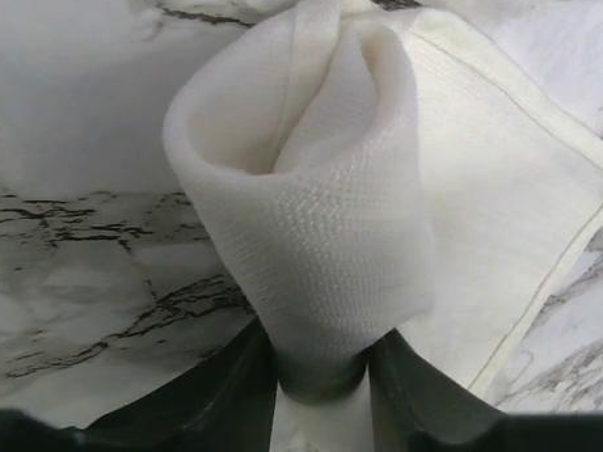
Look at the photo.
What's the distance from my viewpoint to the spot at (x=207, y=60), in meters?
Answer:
Looks like 0.105 m.
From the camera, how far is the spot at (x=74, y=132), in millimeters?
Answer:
The spot at (x=74, y=132) sits about 99 mm away.
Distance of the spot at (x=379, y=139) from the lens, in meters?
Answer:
That's 0.096 m.
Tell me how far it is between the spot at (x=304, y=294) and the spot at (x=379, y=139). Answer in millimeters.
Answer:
About 34 mm apart.
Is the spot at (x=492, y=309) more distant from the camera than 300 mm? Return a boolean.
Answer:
False
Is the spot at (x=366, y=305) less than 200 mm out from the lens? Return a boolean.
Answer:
True
